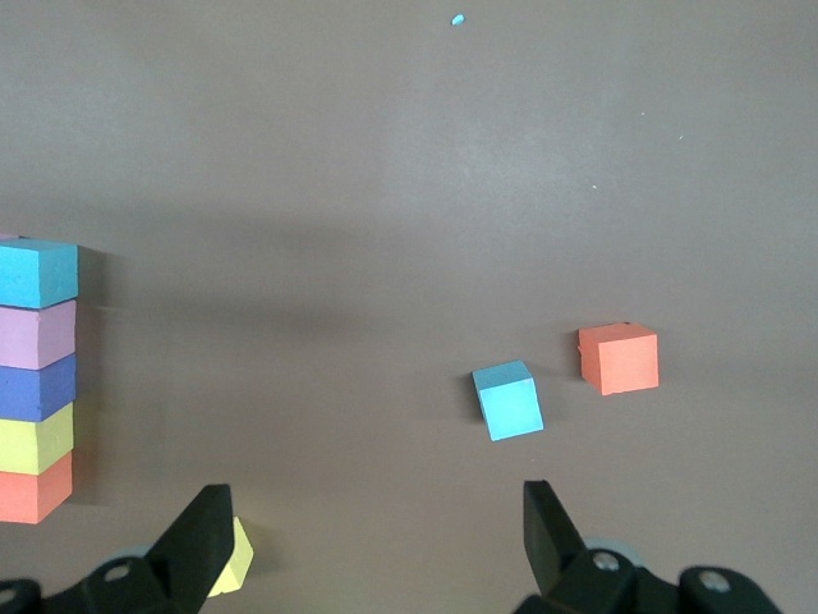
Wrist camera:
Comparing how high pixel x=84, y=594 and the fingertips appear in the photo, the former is lower.
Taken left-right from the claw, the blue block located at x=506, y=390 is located 11.4 centimetres to the right.
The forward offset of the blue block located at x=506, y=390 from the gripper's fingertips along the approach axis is 35.0 centimetres.
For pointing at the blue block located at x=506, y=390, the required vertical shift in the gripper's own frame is down.
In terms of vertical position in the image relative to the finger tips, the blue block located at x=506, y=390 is further up.
